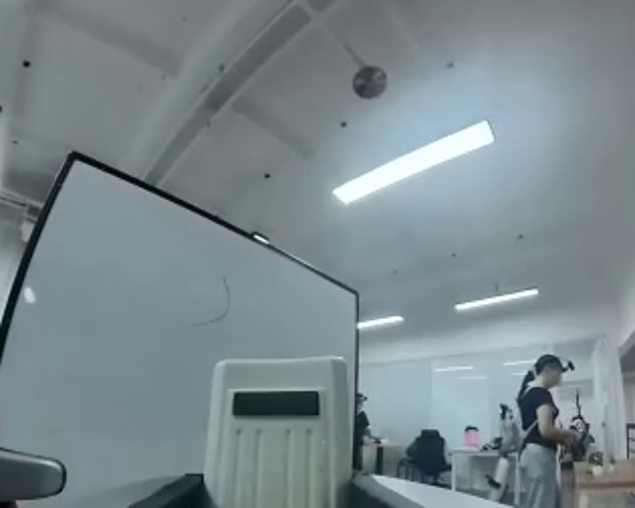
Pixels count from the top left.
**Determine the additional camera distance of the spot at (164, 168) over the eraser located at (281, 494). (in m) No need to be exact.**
Close to 2.8 meters.

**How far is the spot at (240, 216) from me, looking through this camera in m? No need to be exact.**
The camera is 4.1 meters from the spot at (240, 216).

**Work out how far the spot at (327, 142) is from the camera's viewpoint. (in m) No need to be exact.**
Approximately 3.0 meters.

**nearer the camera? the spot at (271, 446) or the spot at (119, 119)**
That's the spot at (271, 446).

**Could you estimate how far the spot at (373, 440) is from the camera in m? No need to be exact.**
Its depth is about 4.7 meters.

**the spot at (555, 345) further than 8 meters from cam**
No

